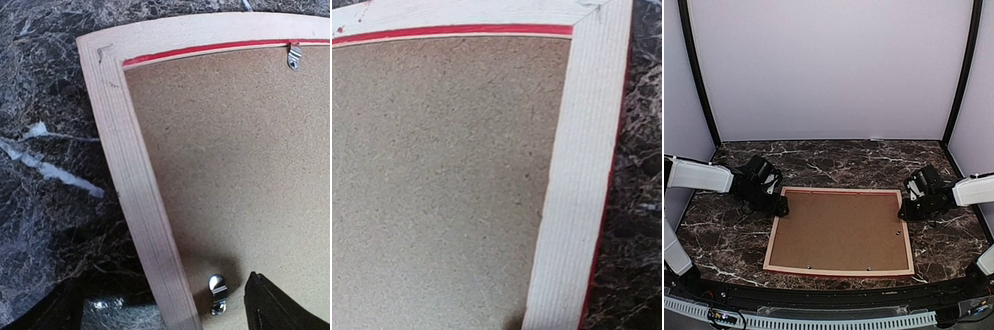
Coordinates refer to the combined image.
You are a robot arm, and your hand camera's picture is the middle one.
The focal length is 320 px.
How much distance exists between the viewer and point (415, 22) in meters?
0.112

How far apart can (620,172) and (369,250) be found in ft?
0.317

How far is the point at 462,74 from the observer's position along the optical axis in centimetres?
11.0

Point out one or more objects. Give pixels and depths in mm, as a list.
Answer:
- pale rail [577, 165]: 86 mm

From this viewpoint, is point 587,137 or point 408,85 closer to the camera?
point 587,137

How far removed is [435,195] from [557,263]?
0.048m

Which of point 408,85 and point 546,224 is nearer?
point 546,224

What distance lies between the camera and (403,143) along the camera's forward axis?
0.116m

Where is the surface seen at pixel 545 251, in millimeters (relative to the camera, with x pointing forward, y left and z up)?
(87, -13, -24)

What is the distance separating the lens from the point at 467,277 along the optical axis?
4.03 inches

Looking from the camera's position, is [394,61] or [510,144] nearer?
[510,144]

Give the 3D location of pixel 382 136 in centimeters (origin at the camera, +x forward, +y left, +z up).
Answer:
(12.0, 4.4, 1.1)

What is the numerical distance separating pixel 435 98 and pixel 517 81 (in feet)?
0.100

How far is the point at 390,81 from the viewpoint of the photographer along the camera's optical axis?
0.399ft

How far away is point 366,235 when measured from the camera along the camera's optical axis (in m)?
0.119

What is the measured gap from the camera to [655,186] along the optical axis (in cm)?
9.1

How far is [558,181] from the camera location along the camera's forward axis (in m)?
0.087

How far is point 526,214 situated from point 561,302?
29 millimetres
